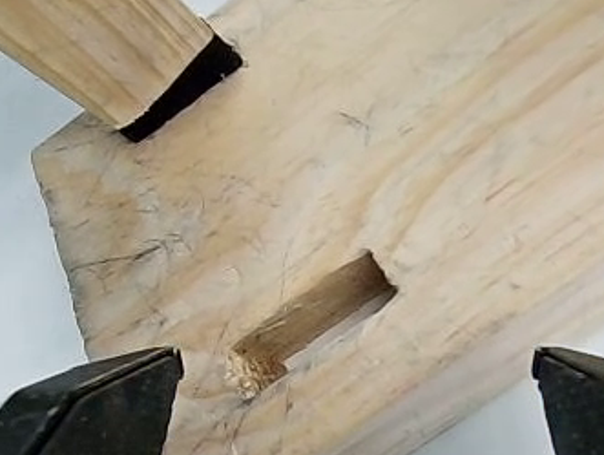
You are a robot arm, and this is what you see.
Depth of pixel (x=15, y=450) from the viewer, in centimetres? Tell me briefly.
The distance from the camera to pixel (x=15, y=450) is 6.3 centimeters.
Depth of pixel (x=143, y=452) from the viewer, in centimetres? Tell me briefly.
The distance from the camera to pixel (x=143, y=452) is 8.8 centimeters.
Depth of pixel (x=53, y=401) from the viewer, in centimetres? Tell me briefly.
The distance from the camera to pixel (x=53, y=401) is 7.1 centimeters.
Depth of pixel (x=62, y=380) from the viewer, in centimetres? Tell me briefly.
The distance from the camera to pixel (x=62, y=380) is 7.7 centimeters.
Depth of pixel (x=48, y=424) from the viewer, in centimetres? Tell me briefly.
The distance from the camera to pixel (x=48, y=424) is 6.7 centimeters.
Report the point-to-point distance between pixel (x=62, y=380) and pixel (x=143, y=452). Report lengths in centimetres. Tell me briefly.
Going straight from pixel (x=62, y=380) to pixel (x=143, y=452) covers 2.0 centimeters.
